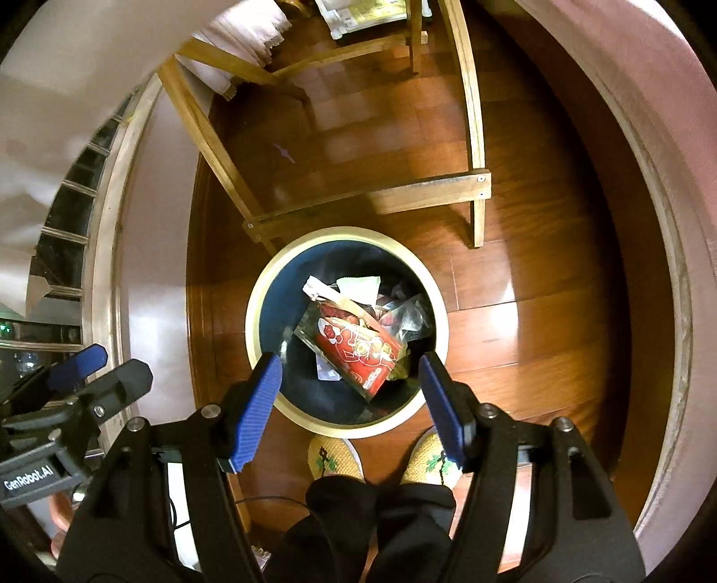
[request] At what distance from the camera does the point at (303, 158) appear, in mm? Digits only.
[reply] 707
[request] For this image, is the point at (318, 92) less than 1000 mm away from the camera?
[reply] Yes
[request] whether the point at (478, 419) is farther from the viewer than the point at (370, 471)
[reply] No
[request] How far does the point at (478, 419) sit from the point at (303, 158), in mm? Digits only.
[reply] 763
